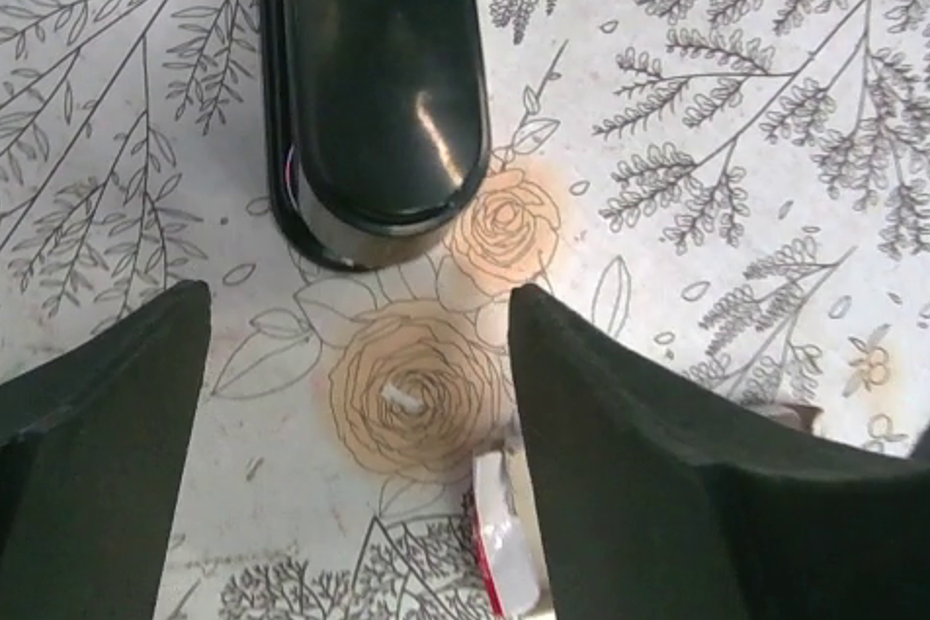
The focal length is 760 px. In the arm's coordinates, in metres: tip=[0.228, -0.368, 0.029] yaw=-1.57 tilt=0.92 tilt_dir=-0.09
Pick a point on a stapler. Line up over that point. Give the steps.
Stapler: at (370, 18)
Spot straight below the gripper: (346, 291)
Offset right in the image ≈ -0.002 m
Offset up in the image ≈ 0.043 m
Image right, in the arm's axes = (cos(yaw), sin(yaw)) = (cos(-1.57), sin(-1.57)) = (0.001, -1.000)
Image up, in the arm's axes = (-sin(yaw), cos(yaw)) = (1.000, 0.001)
Move = offset right × image right + offset up × image up = -0.002 × (0.001, -1.000) + 0.043 × (1.000, 0.001) = (0.043, 0.002) m
Target = tip + move = (0.228, -0.368) + (0.043, 0.002) = (0.271, -0.366) m
Length of the move = √(0.043² + 0.002²) = 0.043 m
Lined up before moving (within 0.02 m)? 0.043 ≥ 0.02, so no
